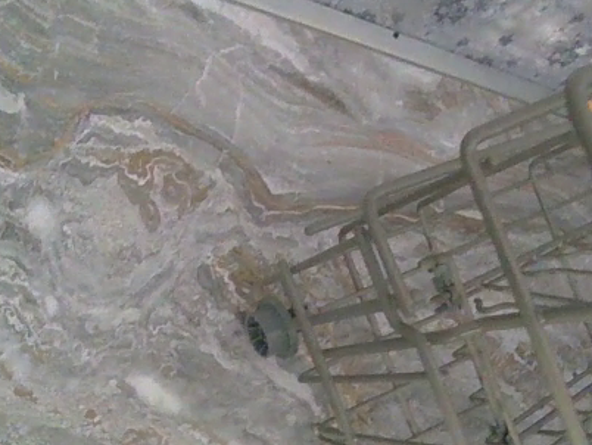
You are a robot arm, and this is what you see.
Prompt: Report the depth value at the surface at (173, 3). Tell me briefly.
Response: Approximately 37.7 centimeters.

Prompt: Depth-wise, which is further back, the surface at (150, 170) or the surface at (580, 95)? Tell me briefly.
Response: The surface at (150, 170) is deeper.

Prompt: How far does the surface at (570, 64) lie from the point of view of this shot? Tell me briefly.
Response: It's about 49.6 centimeters away.

